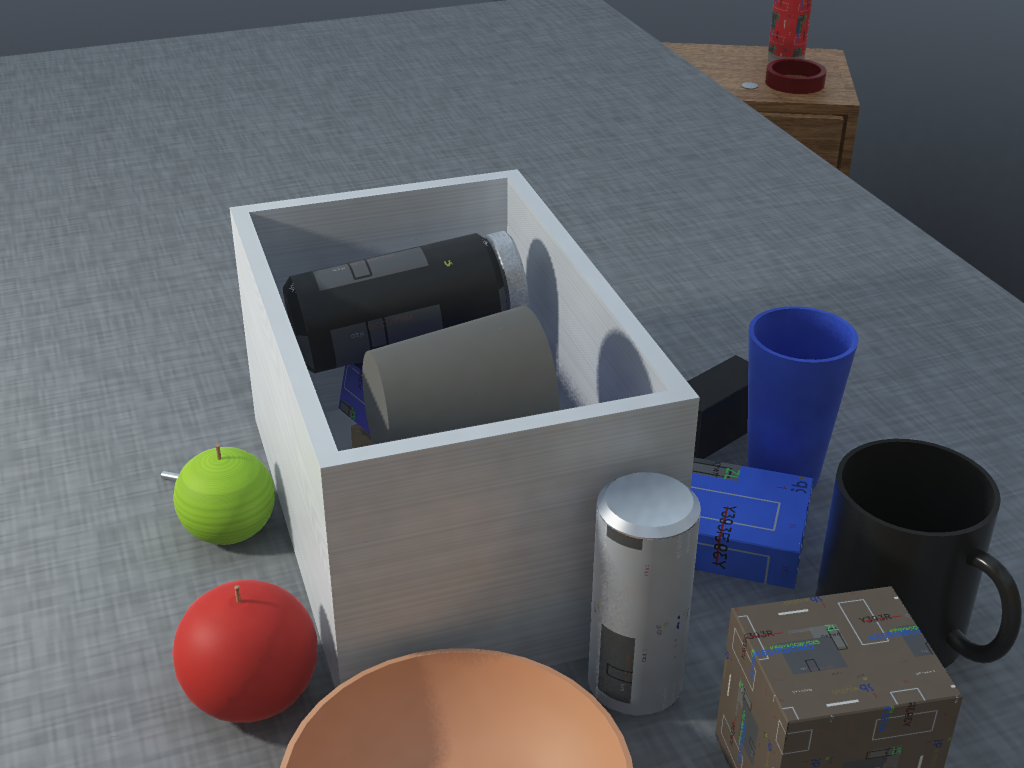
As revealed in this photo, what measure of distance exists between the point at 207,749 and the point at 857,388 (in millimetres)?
553

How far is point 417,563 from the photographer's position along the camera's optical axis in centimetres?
69.7

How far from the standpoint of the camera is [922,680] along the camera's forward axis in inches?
24.96

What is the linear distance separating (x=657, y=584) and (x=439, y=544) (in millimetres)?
114

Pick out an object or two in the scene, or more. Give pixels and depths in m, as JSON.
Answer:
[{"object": "mug", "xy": [918, 558], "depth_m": 0.716}, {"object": "cup", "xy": [460, 377], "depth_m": 0.704}]

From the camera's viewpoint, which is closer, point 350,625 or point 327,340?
point 350,625

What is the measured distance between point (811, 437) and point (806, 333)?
7.2cm

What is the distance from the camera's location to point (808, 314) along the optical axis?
34.99 inches

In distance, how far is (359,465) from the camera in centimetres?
65.1

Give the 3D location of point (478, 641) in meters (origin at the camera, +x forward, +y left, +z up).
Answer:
(0.741, 0.019, -0.142)

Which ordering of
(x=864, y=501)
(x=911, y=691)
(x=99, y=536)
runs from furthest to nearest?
1. (x=99, y=536)
2. (x=864, y=501)
3. (x=911, y=691)

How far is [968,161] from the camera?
3.153 m

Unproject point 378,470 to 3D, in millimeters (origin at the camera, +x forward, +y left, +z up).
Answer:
(657, 65, -42)

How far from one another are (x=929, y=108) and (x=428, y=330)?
289.9 centimetres

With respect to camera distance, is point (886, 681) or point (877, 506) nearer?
point (886, 681)

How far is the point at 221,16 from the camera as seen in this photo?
4014 millimetres

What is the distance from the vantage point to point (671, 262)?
1181 millimetres

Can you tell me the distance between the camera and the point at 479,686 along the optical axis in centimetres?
71.7
